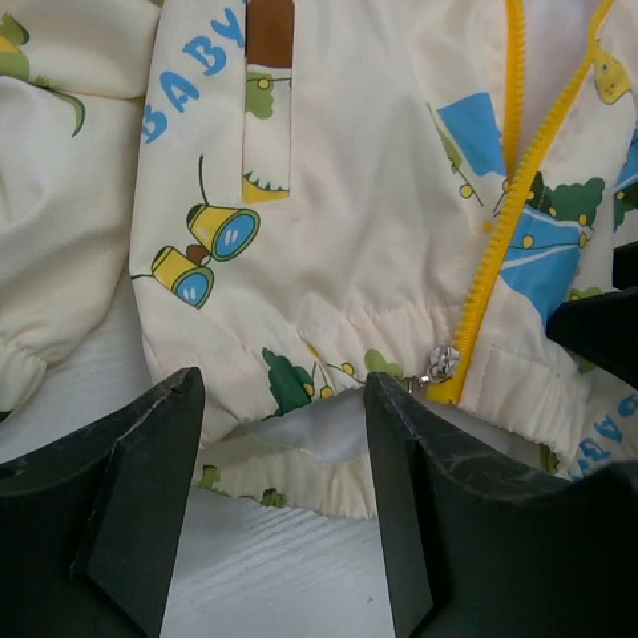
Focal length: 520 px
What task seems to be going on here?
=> The gripper seems to be handling a piece of clothing, perhaps to fold or fasten it.
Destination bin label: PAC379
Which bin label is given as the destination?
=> The destination bin label is PAC379.
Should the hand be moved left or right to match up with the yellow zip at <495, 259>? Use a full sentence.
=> With the gripper as reference, the yellow zip at <495, 259> sits to the right.
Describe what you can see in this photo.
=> A cream jacket with colourful cartoon prints and a yellow zip lies on a pale surface. Two black gripper fingers reach in from the bottom near its elasticated hem, and another dark shape comes in from the right.
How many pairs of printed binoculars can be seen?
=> There is one pair of printed binoculars.
